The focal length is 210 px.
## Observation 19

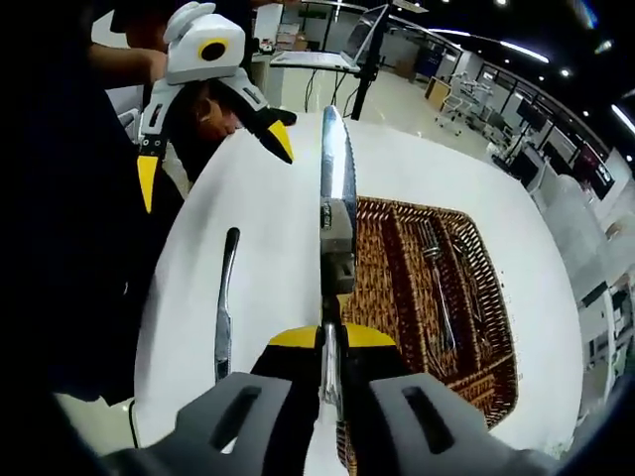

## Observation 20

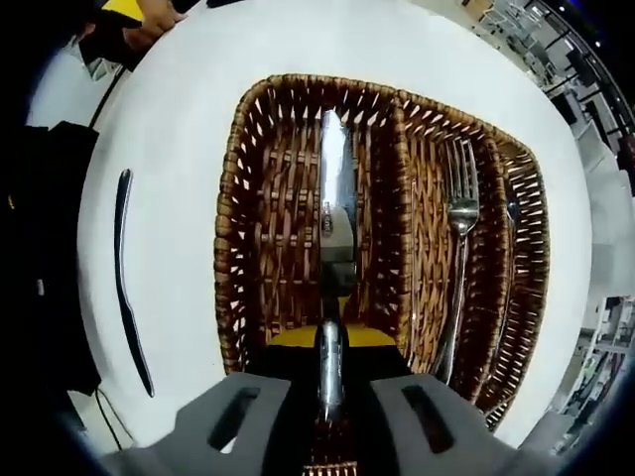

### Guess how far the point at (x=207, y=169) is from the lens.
Relative to the camera, the point at (x=207, y=169) sits at a depth of 0.133 metres.

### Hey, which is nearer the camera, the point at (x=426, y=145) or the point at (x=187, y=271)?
Looking at the point at (x=426, y=145) and the point at (x=187, y=271), the camera sits closer to the point at (x=187, y=271).

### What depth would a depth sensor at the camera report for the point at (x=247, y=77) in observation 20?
Along the camera's viewing axis, the point at (x=247, y=77) in observation 20 is 0.143 metres out.

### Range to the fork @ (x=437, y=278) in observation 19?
Seen from the camera, the fork @ (x=437, y=278) in observation 19 lies at a depth of 0.277 metres.

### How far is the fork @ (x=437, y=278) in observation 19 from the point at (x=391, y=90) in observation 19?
Taking depth into account, the fork @ (x=437, y=278) in observation 19 and the point at (x=391, y=90) in observation 19 are 4.751 metres apart.

